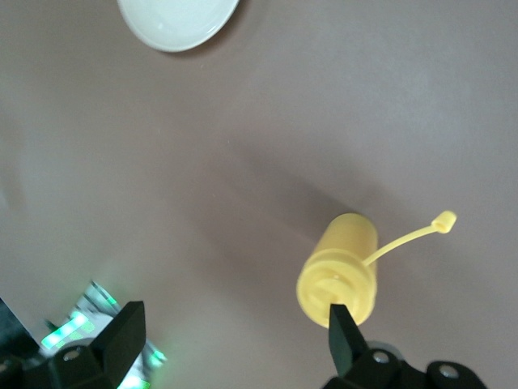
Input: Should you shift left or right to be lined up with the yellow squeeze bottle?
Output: right
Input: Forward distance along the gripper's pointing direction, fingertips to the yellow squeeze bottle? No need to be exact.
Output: 82 mm
